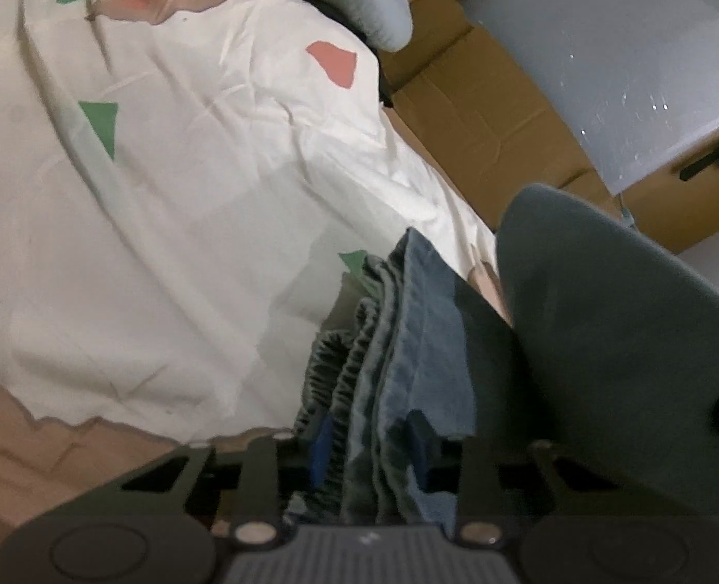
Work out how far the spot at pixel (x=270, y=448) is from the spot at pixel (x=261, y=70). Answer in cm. Just about 28.5 cm.
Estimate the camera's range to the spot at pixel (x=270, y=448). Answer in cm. That's 9.1 cm.
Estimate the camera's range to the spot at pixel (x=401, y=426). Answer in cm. Around 13.9 cm.
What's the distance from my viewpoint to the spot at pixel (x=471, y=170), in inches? 22.3 in from the camera.
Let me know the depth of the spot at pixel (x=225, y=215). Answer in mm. Roughly 201 mm.
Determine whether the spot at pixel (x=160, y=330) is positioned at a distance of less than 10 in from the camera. yes
